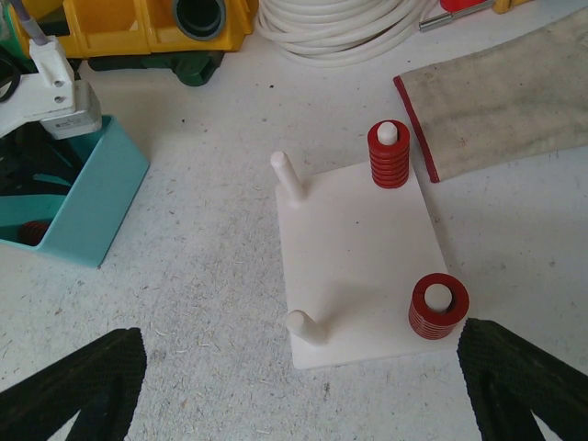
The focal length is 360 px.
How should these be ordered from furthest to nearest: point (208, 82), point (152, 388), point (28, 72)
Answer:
point (28, 72) → point (208, 82) → point (152, 388)

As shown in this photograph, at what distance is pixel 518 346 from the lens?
72 mm

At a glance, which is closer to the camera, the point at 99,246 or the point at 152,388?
the point at 152,388

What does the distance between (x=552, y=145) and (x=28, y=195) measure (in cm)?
46.0

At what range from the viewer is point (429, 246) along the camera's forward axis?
10.50 inches

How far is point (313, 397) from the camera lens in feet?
0.827

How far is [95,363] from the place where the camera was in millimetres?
75

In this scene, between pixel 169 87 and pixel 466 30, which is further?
pixel 169 87

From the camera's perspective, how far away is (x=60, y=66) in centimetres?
27.8

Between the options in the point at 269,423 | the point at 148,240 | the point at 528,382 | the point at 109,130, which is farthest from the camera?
the point at 148,240

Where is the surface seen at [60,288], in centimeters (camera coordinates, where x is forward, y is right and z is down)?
(35.8, -23.4, 7.1)

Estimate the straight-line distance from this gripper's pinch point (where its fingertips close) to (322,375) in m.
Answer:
0.182

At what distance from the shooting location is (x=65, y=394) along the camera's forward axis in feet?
0.217

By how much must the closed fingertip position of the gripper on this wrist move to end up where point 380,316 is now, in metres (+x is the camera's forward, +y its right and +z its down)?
(0.157, 0.062, 0.036)

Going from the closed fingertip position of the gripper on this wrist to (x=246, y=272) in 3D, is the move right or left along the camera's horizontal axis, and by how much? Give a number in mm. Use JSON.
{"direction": "left", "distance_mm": 40}

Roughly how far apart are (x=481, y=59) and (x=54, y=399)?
15.61 inches

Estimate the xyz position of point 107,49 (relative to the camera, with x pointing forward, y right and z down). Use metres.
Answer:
(0.482, -0.252, -0.232)

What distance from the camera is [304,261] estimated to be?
0.288m

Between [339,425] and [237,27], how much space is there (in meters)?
0.438

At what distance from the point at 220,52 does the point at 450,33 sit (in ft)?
0.882

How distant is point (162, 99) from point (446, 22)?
1.131 ft

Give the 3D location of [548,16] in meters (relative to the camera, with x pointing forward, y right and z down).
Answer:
(0.349, 0.254, -0.200)

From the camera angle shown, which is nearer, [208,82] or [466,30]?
[466,30]

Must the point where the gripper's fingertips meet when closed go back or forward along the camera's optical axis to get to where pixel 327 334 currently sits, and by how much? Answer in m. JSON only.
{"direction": "forward", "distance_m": 0.160}

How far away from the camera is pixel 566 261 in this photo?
0.247 meters

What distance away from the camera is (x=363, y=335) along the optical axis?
250 mm

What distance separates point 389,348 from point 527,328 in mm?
93
